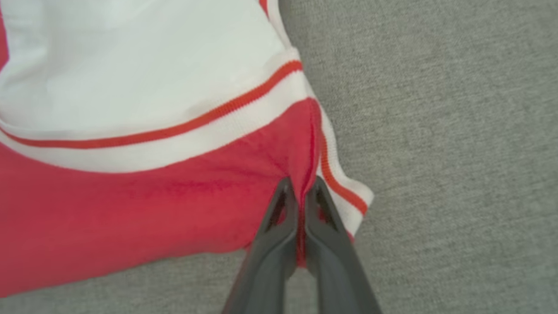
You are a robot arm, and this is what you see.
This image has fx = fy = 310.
> More than 6 centimetres between the camera and the spot at (x=254, y=62)? Write 1 for yes and 0 for no.
1
> What's the straight distance from the spot at (x=481, y=217) over to the spot at (x=396, y=85)? [cm] Tell me briefly.
It comes to 6.1 centimetres.
> Camera distance of the spot at (x=458, y=116)? [cm] Tell me briefly.
Roughly 12.1 centimetres.
> 30 centimetres: is the spot at (x=481, y=217) farther than that from the camera? Write 1 for yes and 0 for no.
0
